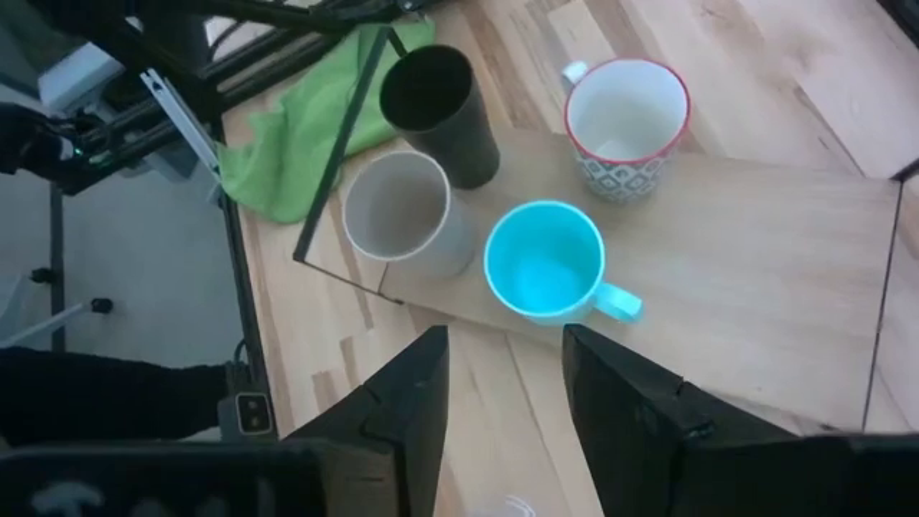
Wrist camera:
### To bring the blue mug over to the black cup, does the robot need to move it down or up in the image?
a. up b. down
a. up

### On which side of the gripper's jaws does the black cup appear in the photo, left or right?
a. left b. right
a. left

### Does the gripper have to shift right to be in line with the blue mug, which stays put?
a. No b. Yes
b. Yes

